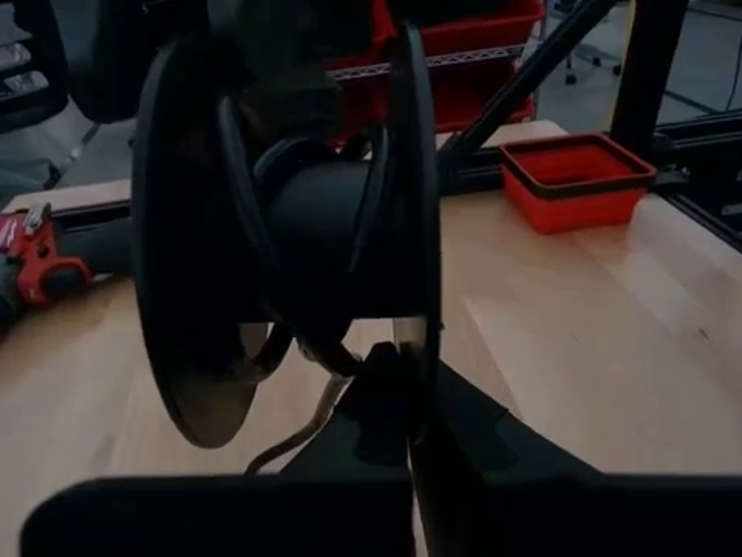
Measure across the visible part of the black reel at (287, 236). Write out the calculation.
Real size: about 4.9 cm
Edges: (135, 244), (437, 229)
Apparent size = sqrt((437 - 135)^2 + (244 - 229)^2) = 302 px
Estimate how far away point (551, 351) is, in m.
0.35
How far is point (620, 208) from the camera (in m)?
0.46
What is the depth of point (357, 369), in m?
0.10
